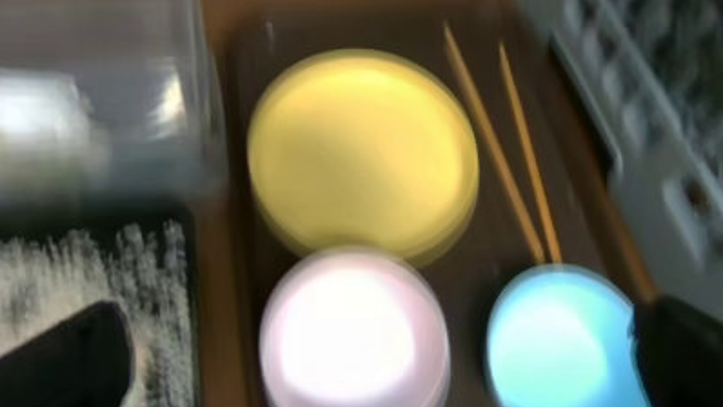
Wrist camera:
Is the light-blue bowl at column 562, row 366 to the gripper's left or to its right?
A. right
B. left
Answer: A
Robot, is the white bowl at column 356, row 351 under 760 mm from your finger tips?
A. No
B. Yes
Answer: B
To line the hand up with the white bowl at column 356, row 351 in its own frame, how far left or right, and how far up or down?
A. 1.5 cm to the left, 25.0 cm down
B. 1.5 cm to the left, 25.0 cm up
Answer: A
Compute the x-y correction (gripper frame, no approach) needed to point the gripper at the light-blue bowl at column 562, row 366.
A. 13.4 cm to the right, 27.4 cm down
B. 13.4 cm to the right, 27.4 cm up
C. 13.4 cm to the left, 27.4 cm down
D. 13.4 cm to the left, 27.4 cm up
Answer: A
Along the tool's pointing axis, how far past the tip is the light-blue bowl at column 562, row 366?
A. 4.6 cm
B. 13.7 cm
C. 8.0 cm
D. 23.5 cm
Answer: D
